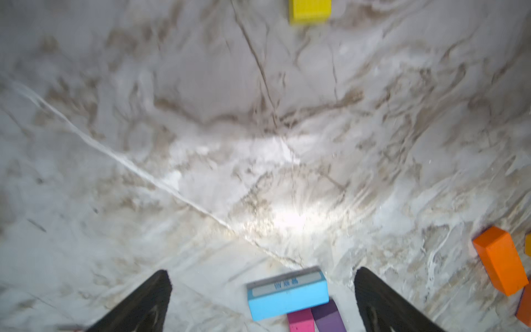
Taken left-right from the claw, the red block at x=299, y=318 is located 1.7 inches to the right.
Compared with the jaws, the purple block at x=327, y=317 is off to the right.
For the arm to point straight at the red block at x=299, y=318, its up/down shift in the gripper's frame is 5.7 inches down.
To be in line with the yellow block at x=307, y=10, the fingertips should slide 1.3 inches to the right.
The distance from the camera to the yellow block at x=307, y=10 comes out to 5.4 inches.
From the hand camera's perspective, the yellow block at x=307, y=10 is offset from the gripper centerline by 4.9 inches up.
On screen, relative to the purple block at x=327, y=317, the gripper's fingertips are higher.
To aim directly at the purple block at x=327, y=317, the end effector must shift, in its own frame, down.
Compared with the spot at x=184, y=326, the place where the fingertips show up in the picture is higher.
